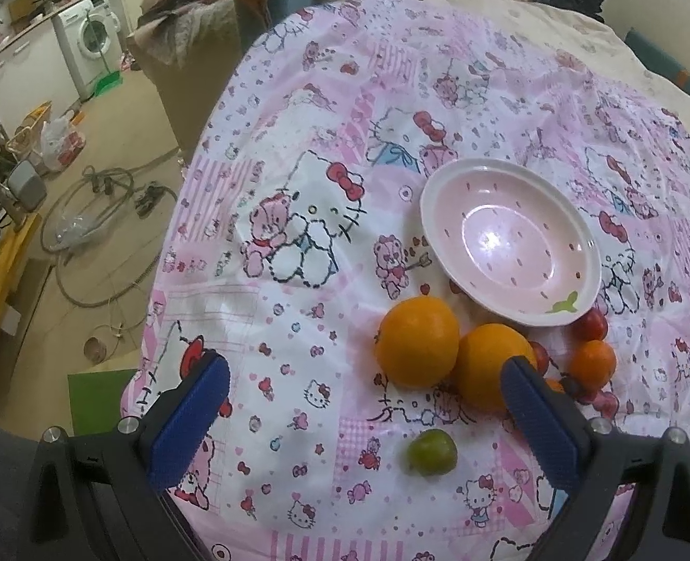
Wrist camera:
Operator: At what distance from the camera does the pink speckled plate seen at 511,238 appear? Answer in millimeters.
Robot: 290 millimeters
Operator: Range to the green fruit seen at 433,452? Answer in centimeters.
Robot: 17.2 centimeters
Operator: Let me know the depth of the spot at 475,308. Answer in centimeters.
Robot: 24.6 centimeters
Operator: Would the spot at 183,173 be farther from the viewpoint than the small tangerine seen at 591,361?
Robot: yes
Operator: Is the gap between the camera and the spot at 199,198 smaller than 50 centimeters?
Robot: yes
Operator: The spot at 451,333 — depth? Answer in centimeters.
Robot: 19.2 centimeters
